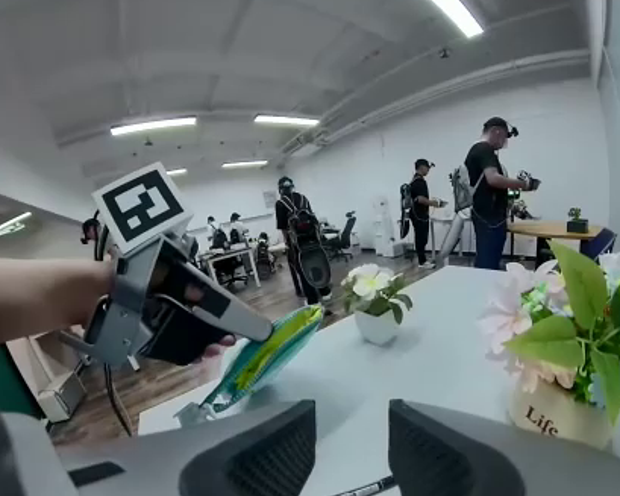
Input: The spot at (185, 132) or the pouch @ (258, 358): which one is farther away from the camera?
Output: The spot at (185, 132)
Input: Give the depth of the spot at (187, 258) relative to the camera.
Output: 18.3 cm
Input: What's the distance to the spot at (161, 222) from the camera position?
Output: 17.0 cm
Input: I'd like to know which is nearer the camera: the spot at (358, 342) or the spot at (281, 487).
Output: The spot at (281, 487)
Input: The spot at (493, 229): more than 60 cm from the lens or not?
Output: Yes
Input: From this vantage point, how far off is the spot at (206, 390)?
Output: 34.8 cm
